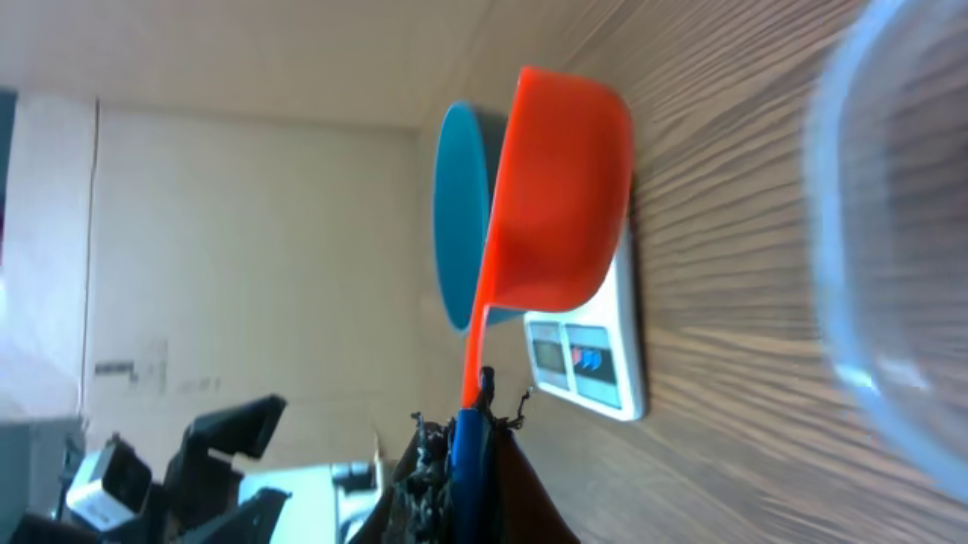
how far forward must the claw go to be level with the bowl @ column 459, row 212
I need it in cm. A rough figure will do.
35 centimeters
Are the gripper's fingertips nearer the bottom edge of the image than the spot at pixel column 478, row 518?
no
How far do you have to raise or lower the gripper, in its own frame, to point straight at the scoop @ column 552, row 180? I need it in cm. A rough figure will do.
up 4 centimeters
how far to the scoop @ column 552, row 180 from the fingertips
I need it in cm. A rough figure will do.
6 centimeters
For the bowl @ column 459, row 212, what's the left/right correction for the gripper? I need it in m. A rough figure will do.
left 0.02 meters
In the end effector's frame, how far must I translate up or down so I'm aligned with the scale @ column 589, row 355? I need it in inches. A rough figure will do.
down 5 inches
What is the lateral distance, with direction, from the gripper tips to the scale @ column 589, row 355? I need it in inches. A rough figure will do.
right 3 inches
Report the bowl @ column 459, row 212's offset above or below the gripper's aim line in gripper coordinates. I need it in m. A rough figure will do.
down 0.06 meters
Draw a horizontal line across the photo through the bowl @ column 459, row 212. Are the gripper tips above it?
no
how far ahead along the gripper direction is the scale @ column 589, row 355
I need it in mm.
217 millimeters
